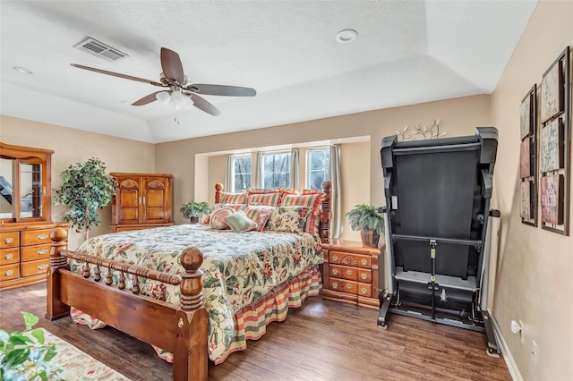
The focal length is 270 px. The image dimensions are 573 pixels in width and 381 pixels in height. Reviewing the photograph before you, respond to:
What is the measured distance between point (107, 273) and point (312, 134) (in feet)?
10.2

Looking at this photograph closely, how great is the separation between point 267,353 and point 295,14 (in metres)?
2.74

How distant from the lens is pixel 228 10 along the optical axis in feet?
6.79

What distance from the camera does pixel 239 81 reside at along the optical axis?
3348mm

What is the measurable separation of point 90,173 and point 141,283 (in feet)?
11.2

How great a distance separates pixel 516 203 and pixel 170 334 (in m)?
2.70

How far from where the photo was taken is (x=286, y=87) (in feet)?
11.7

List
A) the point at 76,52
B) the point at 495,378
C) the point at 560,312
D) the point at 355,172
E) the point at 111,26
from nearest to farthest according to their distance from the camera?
1. the point at 560,312
2. the point at 495,378
3. the point at 111,26
4. the point at 76,52
5. the point at 355,172

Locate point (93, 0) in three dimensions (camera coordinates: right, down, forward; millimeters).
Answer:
(-1434, -1414, 1979)

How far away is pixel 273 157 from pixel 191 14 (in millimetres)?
2980

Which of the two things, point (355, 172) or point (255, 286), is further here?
point (355, 172)

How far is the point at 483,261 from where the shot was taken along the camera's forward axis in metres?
2.24

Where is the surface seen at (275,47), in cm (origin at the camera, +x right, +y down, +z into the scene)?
(-11, -139, 259)

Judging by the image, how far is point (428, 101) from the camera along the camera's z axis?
10.7 feet

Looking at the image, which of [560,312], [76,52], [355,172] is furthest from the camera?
[355,172]

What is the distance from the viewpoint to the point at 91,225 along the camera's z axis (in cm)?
495

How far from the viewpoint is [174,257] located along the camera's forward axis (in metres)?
2.08

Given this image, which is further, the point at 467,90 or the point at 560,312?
the point at 467,90

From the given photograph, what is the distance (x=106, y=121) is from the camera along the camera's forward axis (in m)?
4.84

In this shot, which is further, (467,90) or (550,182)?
(467,90)

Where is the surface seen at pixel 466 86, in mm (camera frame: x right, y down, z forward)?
(1976, -1142, 2916)

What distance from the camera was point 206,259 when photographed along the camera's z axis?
1992 mm

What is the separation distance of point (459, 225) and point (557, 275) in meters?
1.02
